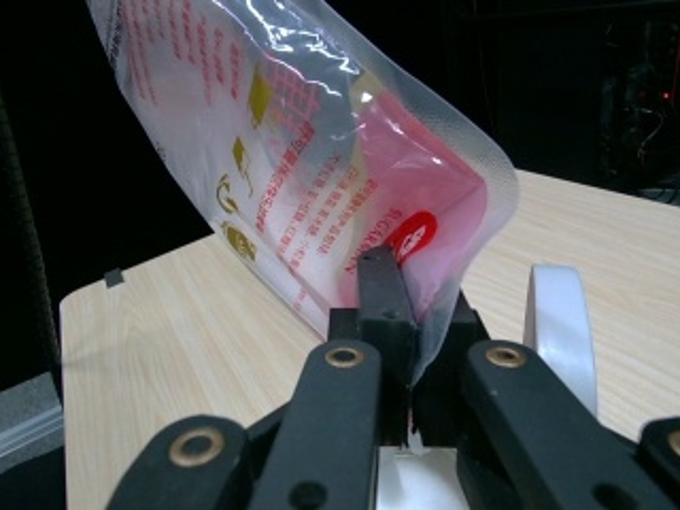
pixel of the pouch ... (332, 160)
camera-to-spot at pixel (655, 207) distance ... 47.9 centimeters
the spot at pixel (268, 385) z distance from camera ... 37.1 centimeters
